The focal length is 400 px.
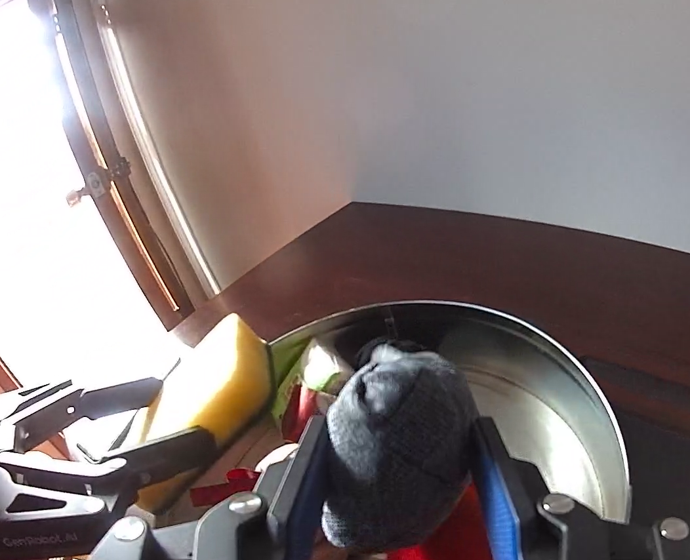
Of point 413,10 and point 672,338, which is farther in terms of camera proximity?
point 413,10

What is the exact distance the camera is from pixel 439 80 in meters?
0.443

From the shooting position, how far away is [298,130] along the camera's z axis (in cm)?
66.0

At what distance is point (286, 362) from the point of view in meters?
0.317

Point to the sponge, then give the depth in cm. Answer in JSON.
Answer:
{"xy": [224, 377], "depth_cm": 18.8}

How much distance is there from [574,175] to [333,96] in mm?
360

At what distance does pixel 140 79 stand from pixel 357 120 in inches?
31.66

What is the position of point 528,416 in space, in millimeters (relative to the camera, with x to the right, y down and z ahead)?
(117, 86, 229)

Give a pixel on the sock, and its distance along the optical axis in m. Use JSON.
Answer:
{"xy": [401, 442], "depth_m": 0.096}

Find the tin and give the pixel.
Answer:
(572,436)

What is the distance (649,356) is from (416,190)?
393 millimetres

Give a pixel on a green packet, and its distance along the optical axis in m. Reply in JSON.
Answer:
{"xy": [309, 370], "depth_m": 0.290}

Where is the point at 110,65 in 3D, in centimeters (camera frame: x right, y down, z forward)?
(-78.0, -71.4, 102.8)

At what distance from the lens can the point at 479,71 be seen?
40.2 cm

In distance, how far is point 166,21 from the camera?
734mm

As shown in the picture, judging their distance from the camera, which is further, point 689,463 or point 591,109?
point 591,109

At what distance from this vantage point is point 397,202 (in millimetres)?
607

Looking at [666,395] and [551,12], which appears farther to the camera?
[551,12]

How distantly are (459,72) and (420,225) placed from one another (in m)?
0.213

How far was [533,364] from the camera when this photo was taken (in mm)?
228

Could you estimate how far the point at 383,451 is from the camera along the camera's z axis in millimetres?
96
